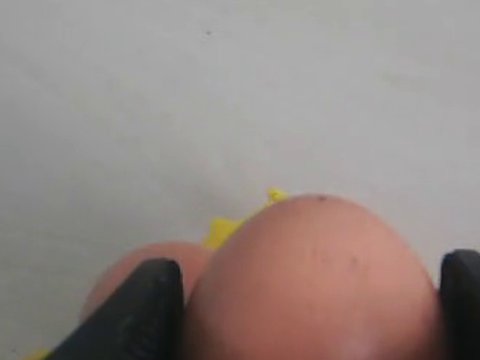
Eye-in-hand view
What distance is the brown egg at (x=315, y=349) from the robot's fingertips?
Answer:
approx 28mm
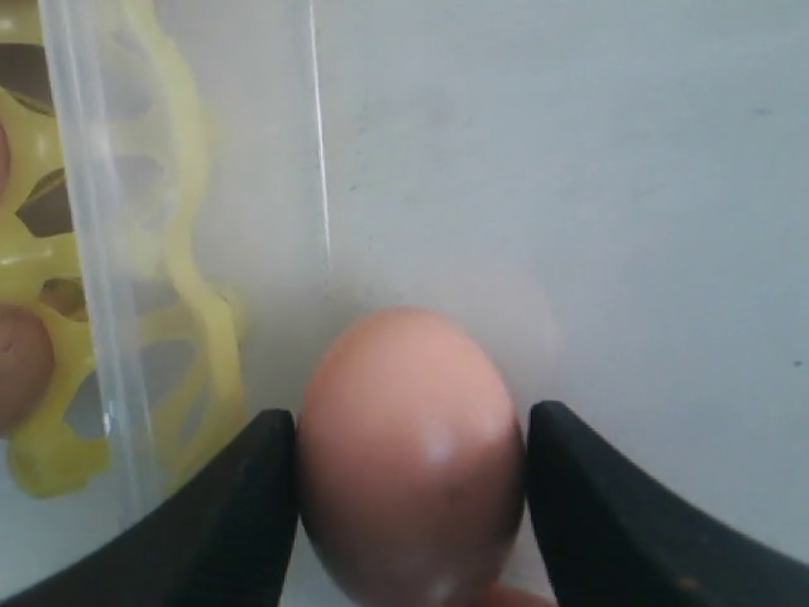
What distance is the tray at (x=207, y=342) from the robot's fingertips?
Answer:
approx 48mm
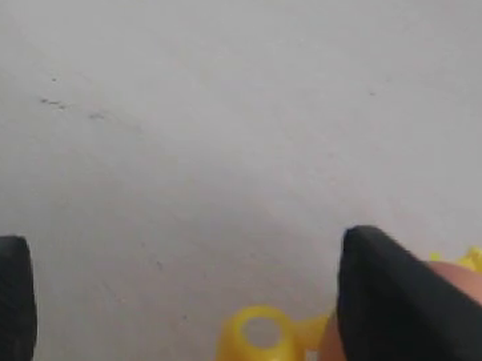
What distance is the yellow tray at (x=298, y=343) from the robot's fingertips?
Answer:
approx 59mm
